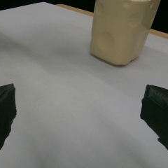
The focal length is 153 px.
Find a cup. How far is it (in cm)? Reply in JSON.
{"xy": [121, 29], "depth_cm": 22.9}
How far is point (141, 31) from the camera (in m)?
0.238
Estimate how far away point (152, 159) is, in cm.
15.0
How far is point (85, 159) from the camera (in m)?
0.149
